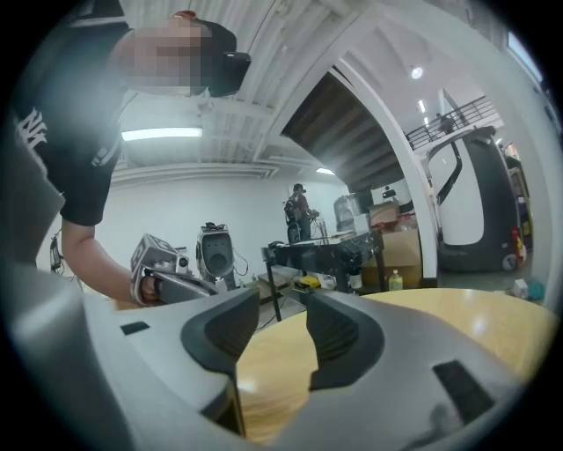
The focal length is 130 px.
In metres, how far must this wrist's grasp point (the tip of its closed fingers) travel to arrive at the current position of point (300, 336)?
0.214

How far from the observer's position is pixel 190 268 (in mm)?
2202

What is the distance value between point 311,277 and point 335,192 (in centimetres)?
394.9

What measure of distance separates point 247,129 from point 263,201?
1636 mm

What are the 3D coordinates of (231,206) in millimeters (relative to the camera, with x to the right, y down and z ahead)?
(-1100, -383, 2830)

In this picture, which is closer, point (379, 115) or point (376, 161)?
point (379, 115)

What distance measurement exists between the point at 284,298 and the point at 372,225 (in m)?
1.539

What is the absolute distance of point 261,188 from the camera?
10.725 ft

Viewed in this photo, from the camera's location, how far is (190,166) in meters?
2.152

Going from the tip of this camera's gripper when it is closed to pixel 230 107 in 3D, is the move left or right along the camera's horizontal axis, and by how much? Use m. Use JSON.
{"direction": "left", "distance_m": 0.678}

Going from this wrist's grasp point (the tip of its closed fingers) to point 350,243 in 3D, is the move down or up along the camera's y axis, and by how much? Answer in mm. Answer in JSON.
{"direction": "down", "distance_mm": 38}

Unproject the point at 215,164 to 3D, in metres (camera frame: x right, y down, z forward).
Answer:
(-1.318, -1.182, 2.359)

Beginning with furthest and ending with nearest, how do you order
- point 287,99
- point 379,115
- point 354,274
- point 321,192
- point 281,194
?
1. point 321,192
2. point 281,194
3. point 287,99
4. point 354,274
5. point 379,115

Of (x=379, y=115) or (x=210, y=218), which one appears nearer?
(x=379, y=115)

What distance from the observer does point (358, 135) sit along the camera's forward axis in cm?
173.7

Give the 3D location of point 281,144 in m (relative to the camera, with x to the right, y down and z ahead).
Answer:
(-0.011, -1.522, 2.353)

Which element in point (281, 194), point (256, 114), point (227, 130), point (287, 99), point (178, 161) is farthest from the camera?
point (281, 194)

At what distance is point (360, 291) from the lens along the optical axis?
1008 mm

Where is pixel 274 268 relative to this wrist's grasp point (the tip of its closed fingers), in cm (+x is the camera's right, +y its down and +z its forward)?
(-16.7, 95.8, 284.9)

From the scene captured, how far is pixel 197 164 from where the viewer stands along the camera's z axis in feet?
7.212

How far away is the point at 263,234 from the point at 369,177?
2580mm

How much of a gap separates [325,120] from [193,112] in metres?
1.997

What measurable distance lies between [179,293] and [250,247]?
2.796 m

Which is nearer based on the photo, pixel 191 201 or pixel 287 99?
pixel 287 99

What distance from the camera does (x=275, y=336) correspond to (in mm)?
235

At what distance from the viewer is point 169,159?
6.955 ft

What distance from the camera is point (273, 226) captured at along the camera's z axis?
3.184 meters
